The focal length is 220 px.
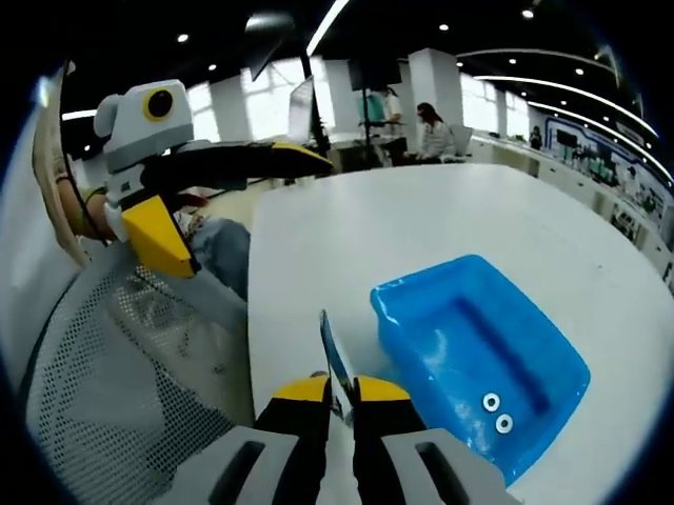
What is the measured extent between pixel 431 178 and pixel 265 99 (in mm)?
3912

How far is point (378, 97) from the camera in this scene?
1.382 metres

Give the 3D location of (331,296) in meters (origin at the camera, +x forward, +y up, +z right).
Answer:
(0.244, -0.029, -0.009)

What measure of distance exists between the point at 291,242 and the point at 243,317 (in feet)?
0.502

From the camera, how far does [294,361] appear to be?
0.597 ft

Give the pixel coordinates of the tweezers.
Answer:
(335,359)

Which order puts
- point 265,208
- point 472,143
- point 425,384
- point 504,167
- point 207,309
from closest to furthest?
point 425,384 < point 207,309 < point 265,208 < point 504,167 < point 472,143

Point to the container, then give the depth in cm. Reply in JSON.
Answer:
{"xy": [479, 363], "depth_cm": 15.1}

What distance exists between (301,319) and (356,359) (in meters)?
0.072

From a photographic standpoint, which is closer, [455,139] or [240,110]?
[455,139]

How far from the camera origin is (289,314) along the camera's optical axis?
8.97 inches

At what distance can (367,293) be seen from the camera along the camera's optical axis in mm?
242

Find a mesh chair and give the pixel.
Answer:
[127,368]

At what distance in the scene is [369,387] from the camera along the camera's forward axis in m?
0.091

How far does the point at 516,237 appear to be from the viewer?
298mm

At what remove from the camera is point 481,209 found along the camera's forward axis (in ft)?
1.271

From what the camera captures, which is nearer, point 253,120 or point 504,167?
point 504,167

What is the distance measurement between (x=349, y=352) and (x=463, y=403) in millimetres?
107

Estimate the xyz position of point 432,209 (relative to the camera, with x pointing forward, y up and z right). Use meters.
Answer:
(0.398, 0.117, 0.181)

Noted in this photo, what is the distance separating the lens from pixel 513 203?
0.415 m
